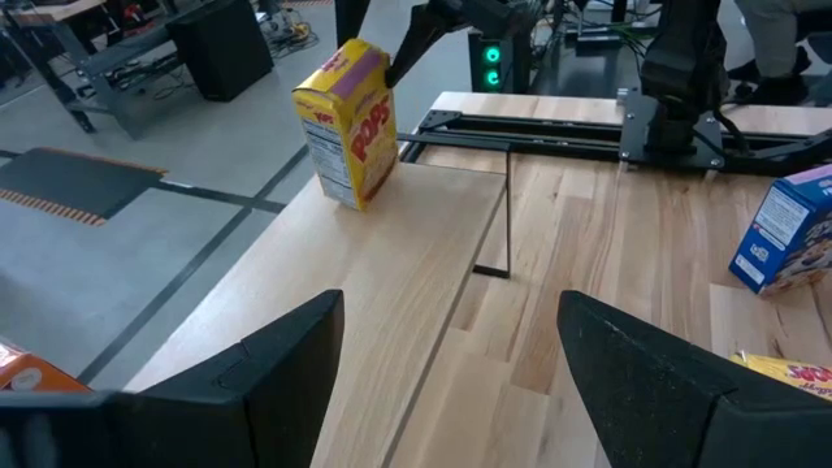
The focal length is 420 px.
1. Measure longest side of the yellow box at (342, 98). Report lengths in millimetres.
128 millimetres
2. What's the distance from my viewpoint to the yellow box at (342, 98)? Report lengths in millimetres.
309 millimetres
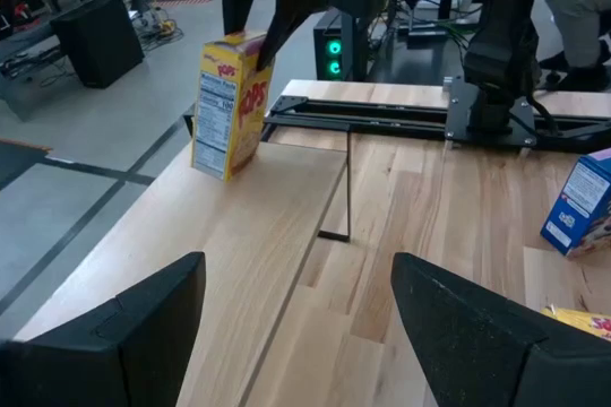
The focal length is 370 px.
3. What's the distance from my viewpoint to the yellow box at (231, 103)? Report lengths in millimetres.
315 millimetres
